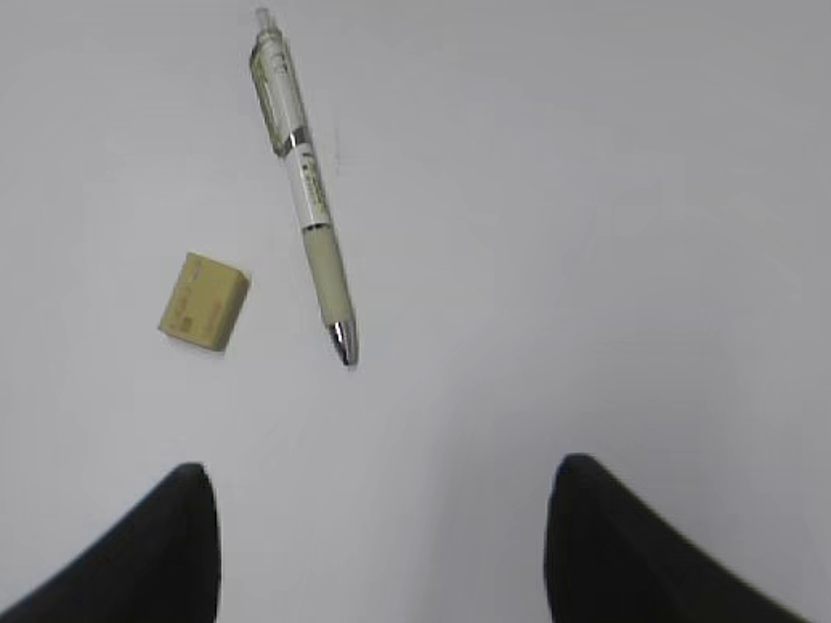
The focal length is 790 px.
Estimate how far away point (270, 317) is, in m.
0.30
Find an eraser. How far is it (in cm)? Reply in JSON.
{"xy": [207, 297], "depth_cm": 28.9}
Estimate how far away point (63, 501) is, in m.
0.29
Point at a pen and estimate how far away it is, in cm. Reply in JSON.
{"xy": [271, 68], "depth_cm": 30.8}
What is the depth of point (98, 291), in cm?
30.0
